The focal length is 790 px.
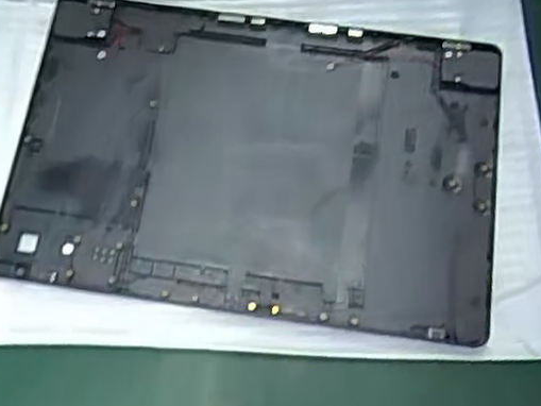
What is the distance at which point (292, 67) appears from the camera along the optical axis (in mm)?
404

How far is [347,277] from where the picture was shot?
1.224 ft

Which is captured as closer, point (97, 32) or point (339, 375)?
point (339, 375)

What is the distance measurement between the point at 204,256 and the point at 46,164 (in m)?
0.092

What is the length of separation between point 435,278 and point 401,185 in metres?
0.049

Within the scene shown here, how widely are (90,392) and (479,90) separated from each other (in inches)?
9.29

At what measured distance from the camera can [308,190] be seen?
1.272 ft

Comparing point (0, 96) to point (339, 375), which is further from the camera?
point (0, 96)

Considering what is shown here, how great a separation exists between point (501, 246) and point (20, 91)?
0.250 m

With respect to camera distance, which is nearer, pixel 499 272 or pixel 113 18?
pixel 499 272

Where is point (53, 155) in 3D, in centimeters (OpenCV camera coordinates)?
(-10.8, -2.4, 38.9)

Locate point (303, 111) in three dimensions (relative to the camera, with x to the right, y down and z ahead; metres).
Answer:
(0.017, -0.047, 0.399)

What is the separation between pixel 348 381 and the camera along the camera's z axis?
0.357 meters

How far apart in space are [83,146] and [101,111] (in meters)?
0.021

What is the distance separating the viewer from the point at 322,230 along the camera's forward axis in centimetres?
38.2

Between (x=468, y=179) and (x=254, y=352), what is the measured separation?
5.26 inches

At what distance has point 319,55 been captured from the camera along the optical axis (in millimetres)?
405

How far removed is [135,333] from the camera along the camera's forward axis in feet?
1.172

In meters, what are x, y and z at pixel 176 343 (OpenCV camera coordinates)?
(-0.042, 0.063, 0.356)

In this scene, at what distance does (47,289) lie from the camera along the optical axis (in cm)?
36.8

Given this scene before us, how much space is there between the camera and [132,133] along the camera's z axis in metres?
0.397
